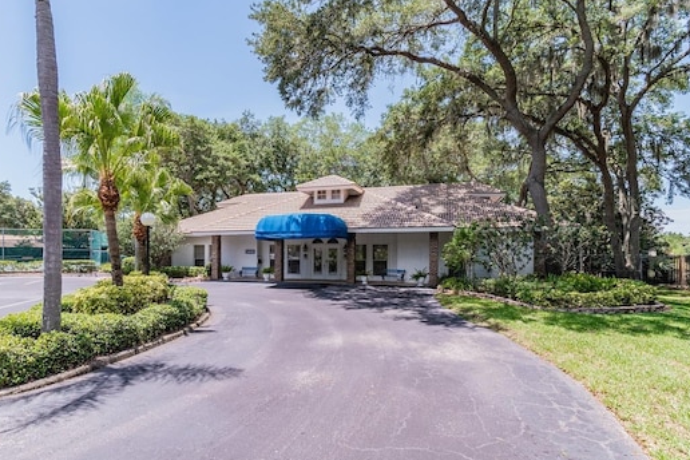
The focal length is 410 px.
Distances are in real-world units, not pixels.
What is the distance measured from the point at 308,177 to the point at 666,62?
25.9 metres

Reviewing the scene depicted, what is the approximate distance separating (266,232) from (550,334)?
14593 millimetres

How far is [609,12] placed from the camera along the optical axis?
18570 mm

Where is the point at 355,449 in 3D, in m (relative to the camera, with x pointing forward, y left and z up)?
(4.16, -0.10, -2.27)

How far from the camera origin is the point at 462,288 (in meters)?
17.4

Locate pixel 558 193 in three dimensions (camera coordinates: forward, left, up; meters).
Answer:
(31.64, -15.67, 2.65)

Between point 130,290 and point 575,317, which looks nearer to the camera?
point 130,290

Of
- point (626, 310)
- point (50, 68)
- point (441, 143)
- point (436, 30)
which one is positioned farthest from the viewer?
point (441, 143)

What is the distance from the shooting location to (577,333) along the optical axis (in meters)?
9.77

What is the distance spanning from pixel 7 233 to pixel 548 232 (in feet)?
114

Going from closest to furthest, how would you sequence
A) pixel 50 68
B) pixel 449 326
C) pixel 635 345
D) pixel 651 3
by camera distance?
pixel 50 68
pixel 635 345
pixel 449 326
pixel 651 3

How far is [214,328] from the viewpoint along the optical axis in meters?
10.4

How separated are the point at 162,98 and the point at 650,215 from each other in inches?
1390

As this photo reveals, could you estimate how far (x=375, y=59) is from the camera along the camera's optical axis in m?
18.8

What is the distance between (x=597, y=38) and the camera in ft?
59.9

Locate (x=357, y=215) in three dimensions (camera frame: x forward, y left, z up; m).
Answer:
(22.60, -0.65, 0.73)

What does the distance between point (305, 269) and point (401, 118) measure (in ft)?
33.0

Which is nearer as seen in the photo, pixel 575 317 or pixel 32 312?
pixel 32 312

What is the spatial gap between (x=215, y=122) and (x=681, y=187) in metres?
34.5

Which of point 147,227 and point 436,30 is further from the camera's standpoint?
point 436,30

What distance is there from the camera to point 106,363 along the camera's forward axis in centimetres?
712

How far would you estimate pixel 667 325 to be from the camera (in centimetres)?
1114

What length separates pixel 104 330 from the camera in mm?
7421
